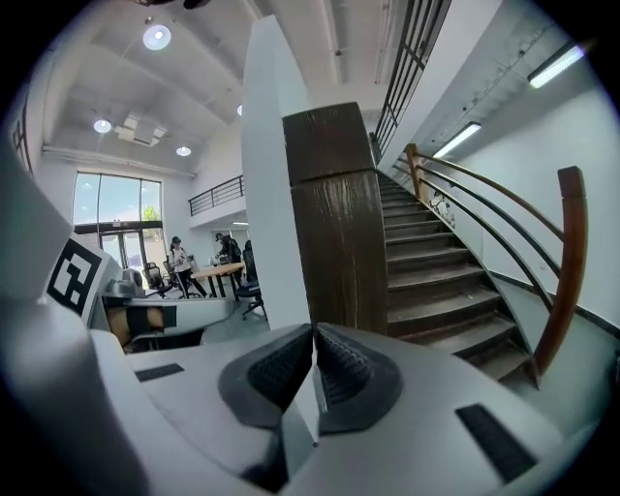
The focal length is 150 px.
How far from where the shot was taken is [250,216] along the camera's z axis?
0.242 m

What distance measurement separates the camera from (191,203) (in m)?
5.739

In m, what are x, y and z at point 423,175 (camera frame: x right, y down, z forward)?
(1.778, -1.174, 1.838)

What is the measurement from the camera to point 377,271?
205 mm

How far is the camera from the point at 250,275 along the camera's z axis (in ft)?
7.685

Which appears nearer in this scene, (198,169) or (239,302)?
(239,302)

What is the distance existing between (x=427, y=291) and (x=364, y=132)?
1239 millimetres

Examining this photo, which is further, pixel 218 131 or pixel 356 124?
pixel 218 131

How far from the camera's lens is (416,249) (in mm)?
1321

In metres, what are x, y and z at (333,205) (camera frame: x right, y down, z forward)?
(0.032, -0.064, 0.206)

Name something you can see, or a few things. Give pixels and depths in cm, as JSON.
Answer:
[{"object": "wooden stairs", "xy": [437, 291], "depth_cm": 92.8}]

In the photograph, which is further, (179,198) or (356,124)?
(179,198)

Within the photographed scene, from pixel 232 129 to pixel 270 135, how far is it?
748.0 cm

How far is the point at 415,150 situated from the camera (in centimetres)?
180.5

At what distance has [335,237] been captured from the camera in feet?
0.696

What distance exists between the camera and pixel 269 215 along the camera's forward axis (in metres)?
0.232

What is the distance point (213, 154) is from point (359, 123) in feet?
25.731

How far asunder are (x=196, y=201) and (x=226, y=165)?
235.6 centimetres
